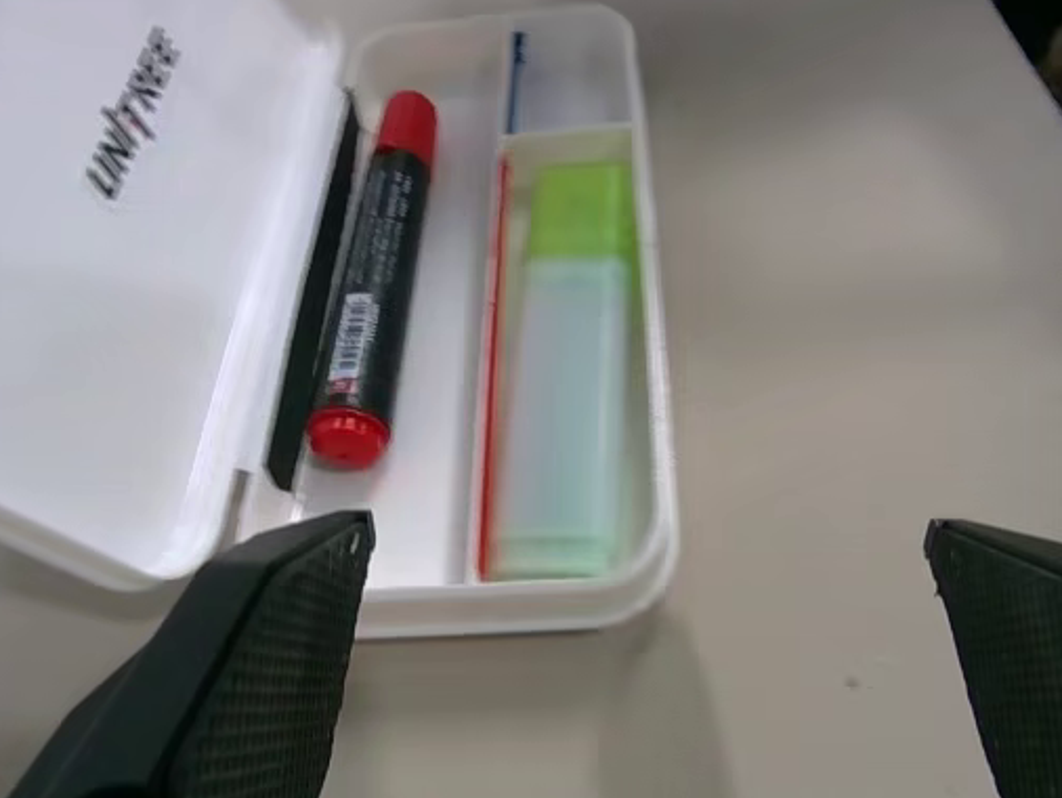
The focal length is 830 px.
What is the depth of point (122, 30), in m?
0.174
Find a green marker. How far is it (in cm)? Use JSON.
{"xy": [567, 372], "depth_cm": 18.7}
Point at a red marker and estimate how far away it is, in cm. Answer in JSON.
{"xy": [359, 278], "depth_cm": 20.1}
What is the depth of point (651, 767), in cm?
14.9
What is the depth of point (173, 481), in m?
0.168
